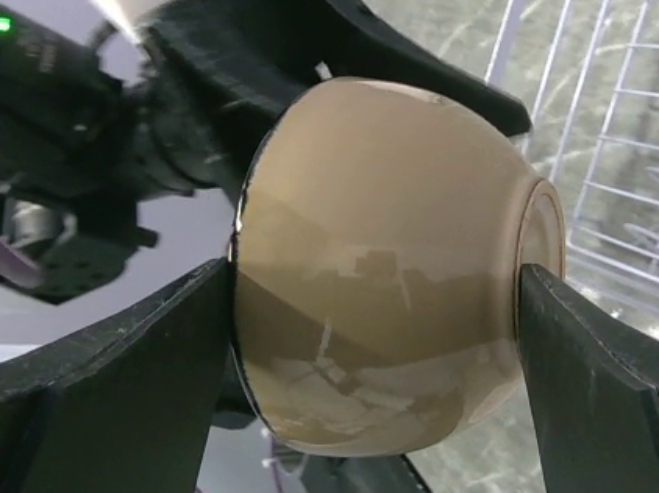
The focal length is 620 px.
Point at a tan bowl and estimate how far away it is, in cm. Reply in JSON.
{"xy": [384, 295], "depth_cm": 13.7}
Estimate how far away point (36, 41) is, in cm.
23.7
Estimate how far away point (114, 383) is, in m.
0.08
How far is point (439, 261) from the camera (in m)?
0.14
